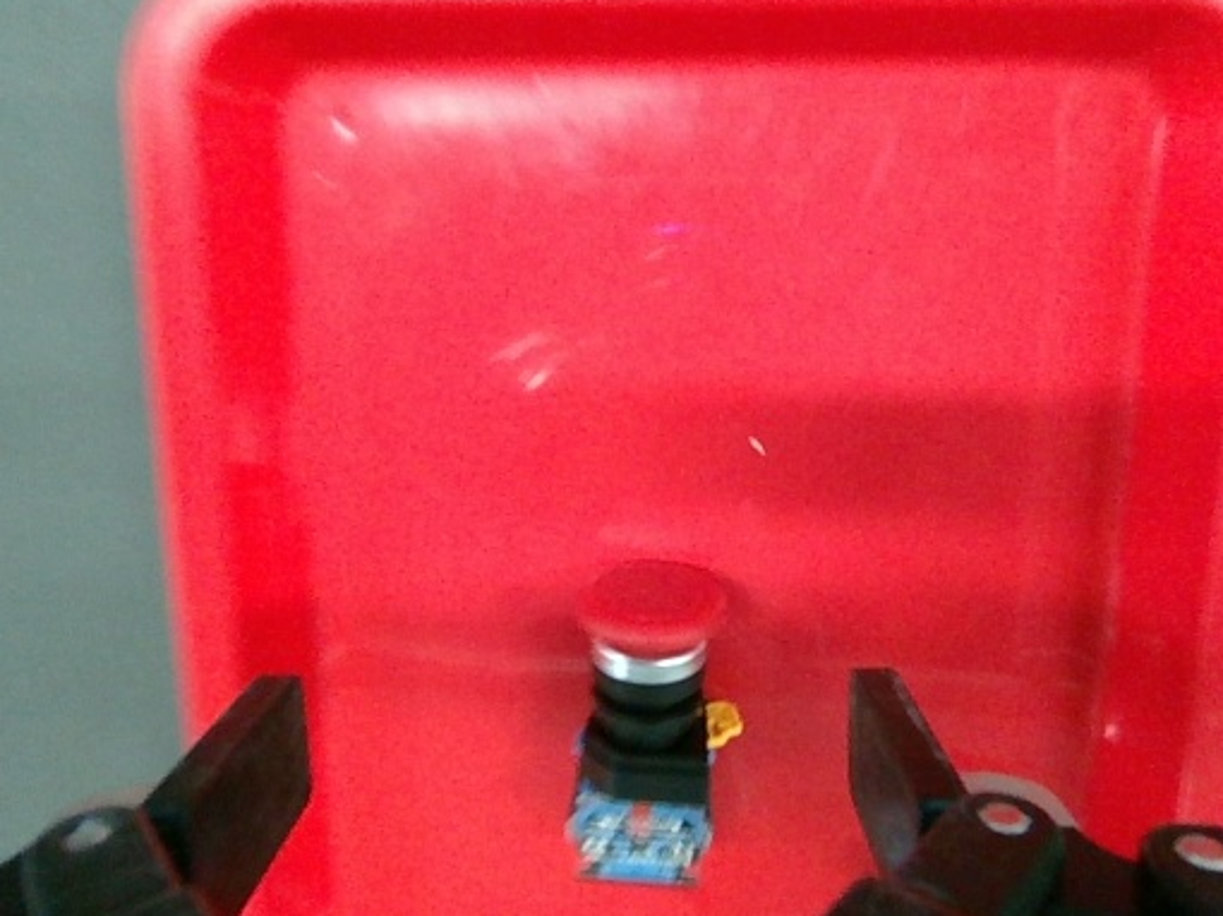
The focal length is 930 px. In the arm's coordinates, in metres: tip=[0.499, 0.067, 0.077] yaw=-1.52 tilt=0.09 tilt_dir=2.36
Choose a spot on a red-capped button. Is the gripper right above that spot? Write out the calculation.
Red-capped button: at (651, 610)
Spot straight below the gripper: (625, 561)
Error right in the image ≈ 0.008 m
Error up in the image ≈ -0.009 m
Image right, in the arm's axes = (cos(yaw), sin(yaw)) = (cos(-1.52), sin(-1.52)) = (0.051, -0.999)
Image up, in the arm's axes = (-sin(yaw), cos(yaw)) = (0.999, 0.051)
Move = error right × image right + error up × image up = 0.008 × (0.051, -0.999) + (-0.009) × (0.999, 0.051) = (-0.009, -0.008) m
New position = tip + move = (0.499, 0.067) + (-0.009, -0.008) = (0.490, 0.059) m
Distance to move = √((-0.009)² + (-0.008)²) = 0.012 m
Lined up (within 0.02 m)? 0.012 < 0.02, so yes
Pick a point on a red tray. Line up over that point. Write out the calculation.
Red tray: at (854, 269)
Spot straight below the gripper: (625, 561)
Error right in the image ≈ 0.059 m
Error up in the image ≈ 0.078 m
Image right, in the arm's axes = (cos(yaw), sin(yaw)) = (cos(-1.52), sin(-1.52)) = (0.051, -0.999)
Image up, in the arm's axes = (-sin(yaw), cos(yaw)) = (0.999, 0.051)
Move = error right × image right + error up × image up = 0.059 × (0.051, -0.999) + 0.078 × (0.999, 0.051) = (0.081, -0.055) m
New position = tip + move = (0.499, 0.067) + (0.081, -0.055) = (0.580, 0.012) m
Distance to move = √(0.081² + (-0.055)²) = 0.098 m
Lined up already (within 0.02 m)? 0.098 ≥ 0.02, so no
